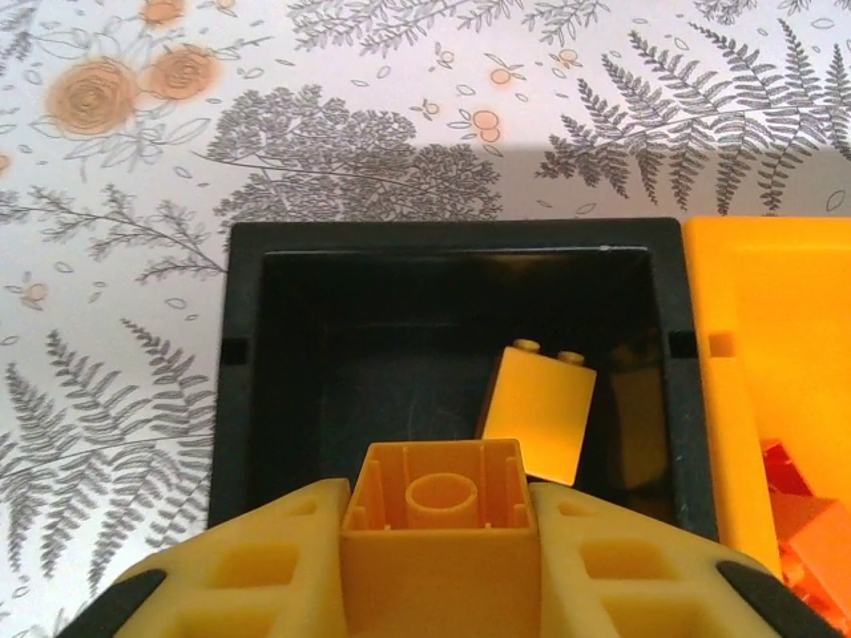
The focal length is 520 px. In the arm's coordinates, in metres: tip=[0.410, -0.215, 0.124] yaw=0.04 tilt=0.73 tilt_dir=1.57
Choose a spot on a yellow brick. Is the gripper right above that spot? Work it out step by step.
Yellow brick: at (439, 492)
Spot straight below the gripper: (440, 509)
Error right in the image ~ 0.000 m
Error up in the image ~ 0.003 m
Image right, in the arm's axes = (cos(yaw), sin(yaw)) = (cos(0.04), sin(0.04)) = (0.999, 0.040)
Image up, in the arm's axes = (-sin(yaw), cos(yaw)) = (-0.040, 0.999)
Move = error right * image right + error up * image up = 0.000 * (0.999, 0.040) + 0.003 * (-0.040, 0.999) = (0.000, 0.003) m
Target = tip + move = (0.410, -0.215) + (0.000, 0.003) = (0.410, -0.212) m
Distance to move = sqrt(0.000**2 + 0.003**2) = 0.003 m
Lined up (within 0.02 m)? 0.003 < 0.02, so yes
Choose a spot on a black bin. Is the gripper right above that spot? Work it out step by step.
Black bin: at (452, 237)
Spot straight below the gripper: (440, 509)
Error right in the image ~ 0.006 m
Error up in the image ~ 0.065 m
Image right, in the arm's axes = (cos(yaw), sin(yaw)) = (cos(0.04), sin(0.04)) = (0.999, 0.040)
Image up, in the arm's axes = (-sin(yaw), cos(yaw)) = (-0.040, 0.999)
Move = error right * image right + error up * image up = 0.006 * (0.999, 0.040) + 0.065 * (-0.040, 0.999) = (0.003, 0.065) m
Target = tip + move = (0.410, -0.215) + (0.003, 0.065) = (0.413, -0.150) m
Distance to move = sqrt(0.003**2 + 0.065**2) = 0.065 m
Lined up (within 0.02 m)? 0.065 >= 0.02, so no
